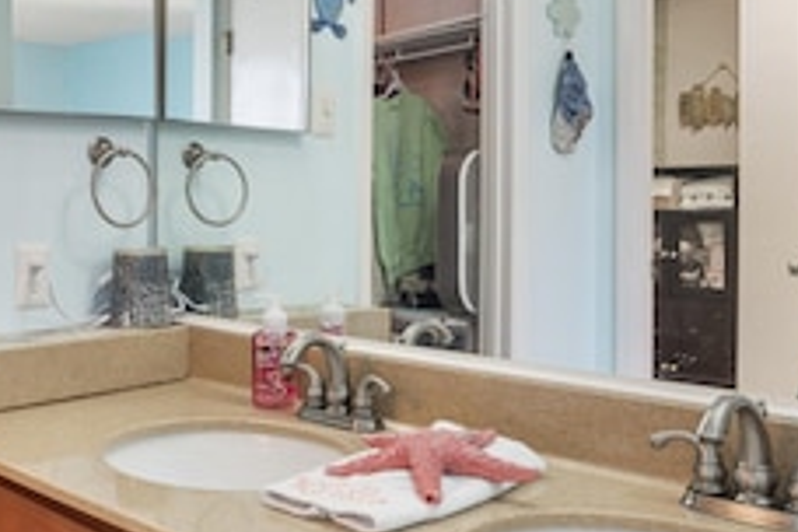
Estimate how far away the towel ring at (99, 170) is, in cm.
195.5
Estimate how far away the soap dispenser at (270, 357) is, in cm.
164.5
